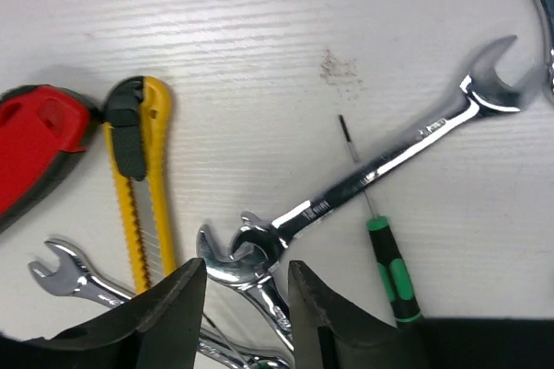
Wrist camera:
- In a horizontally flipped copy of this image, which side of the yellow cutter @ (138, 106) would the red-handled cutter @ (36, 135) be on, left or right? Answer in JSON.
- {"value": "right"}
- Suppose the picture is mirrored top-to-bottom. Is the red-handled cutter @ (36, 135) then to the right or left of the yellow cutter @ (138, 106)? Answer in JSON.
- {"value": "left"}
